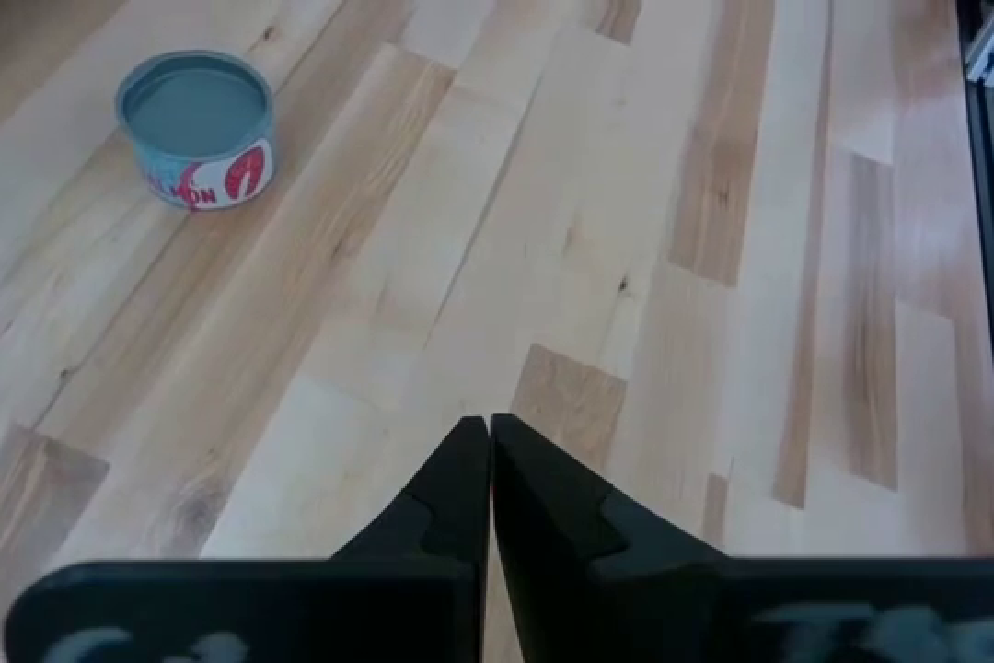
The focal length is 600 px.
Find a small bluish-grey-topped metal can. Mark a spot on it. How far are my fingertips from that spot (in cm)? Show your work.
Where the fingertips would meet: at (488, 441), depth ≈ 11.0 cm
Small bluish-grey-topped metal can: at (196, 94), depth ≈ 26.4 cm
Ahead = object depth − fingertip depth = 26.4 − 11.0 = 15.4 cm
Right of the fingertips ≈ -11.6 cm
Down from the fingertips ≈ -12.7 cm
Distance = √(ahead² + right² + down²) = √(15.4² + (-11.6)² + (-12.7)²) = 23.1 cm
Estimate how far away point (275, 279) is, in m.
0.266
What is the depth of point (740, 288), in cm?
30.5
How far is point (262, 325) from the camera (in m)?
0.256
